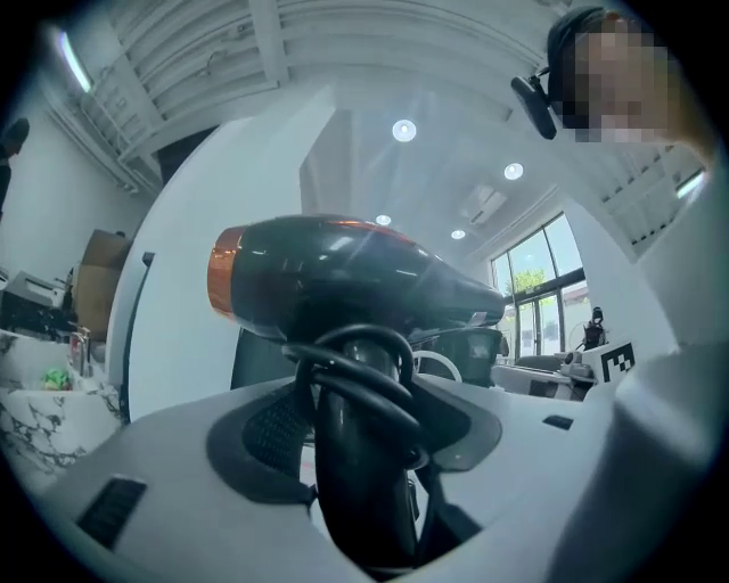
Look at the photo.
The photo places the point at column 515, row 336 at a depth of 4.45 metres.
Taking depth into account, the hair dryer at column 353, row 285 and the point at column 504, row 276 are 7.58 metres apart.
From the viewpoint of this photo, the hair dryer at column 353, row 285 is 0.10 metres away.
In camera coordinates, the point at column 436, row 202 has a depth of 5.37 metres.
